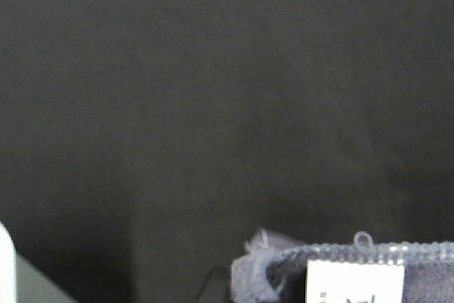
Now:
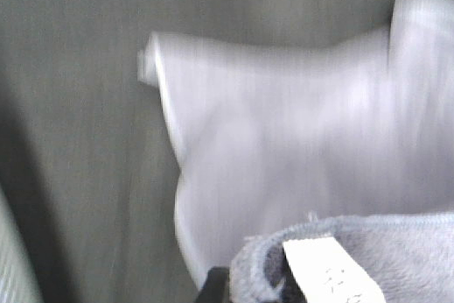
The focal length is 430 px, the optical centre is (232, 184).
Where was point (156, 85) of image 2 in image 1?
hidden
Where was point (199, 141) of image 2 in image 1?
out of view
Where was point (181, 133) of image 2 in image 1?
out of view
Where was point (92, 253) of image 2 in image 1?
out of view
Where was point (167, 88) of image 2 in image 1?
hidden
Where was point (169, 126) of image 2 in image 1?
out of view
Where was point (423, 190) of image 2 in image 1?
out of view
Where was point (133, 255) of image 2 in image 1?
out of view
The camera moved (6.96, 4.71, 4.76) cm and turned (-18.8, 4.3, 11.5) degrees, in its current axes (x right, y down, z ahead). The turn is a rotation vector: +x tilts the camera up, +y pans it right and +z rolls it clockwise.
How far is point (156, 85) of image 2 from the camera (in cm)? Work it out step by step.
In image 1: hidden, so can't triangulate
Depth ≈ 41.0 cm
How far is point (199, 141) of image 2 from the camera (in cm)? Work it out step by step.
In image 1: out of view, so can't triangulate
Depth ≈ 39.8 cm
